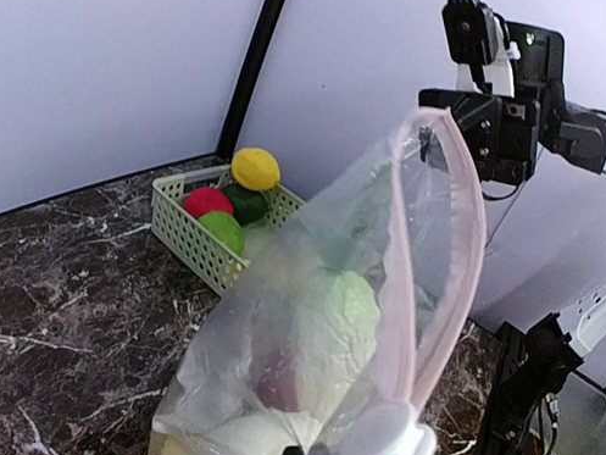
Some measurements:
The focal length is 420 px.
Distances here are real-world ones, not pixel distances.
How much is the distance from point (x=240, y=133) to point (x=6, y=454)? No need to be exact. 819 mm
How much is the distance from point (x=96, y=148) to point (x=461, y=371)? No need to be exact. 698 mm
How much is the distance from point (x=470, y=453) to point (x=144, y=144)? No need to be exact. 741 mm
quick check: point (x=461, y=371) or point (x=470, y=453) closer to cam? point (x=470, y=453)
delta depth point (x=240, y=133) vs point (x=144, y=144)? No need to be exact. 216 mm
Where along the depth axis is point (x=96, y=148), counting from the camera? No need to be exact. 649 mm
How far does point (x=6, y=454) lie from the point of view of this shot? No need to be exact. 268 mm
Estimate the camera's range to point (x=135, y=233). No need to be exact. 591 mm
